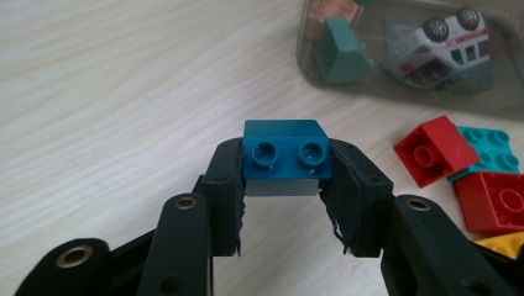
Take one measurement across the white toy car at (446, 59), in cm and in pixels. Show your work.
Real size ≈ 4.5 cm
Edges: (421, 25), (461, 79)
Size in the image = √((461 − 421)² + (79 − 25)²) = 67 px
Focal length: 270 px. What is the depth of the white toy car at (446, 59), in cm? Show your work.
Depth = focal length × real size ÷ size in the image = 270 × 4.5 ÷ 67 = 18.1 cm
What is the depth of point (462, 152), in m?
0.148
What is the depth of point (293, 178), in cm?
9.5
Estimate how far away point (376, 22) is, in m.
0.232
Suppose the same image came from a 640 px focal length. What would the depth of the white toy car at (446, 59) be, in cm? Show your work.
Depth = focal length × real size ÷ size in the image = 640 × 4.5 ÷ 67 = 43.0 cm
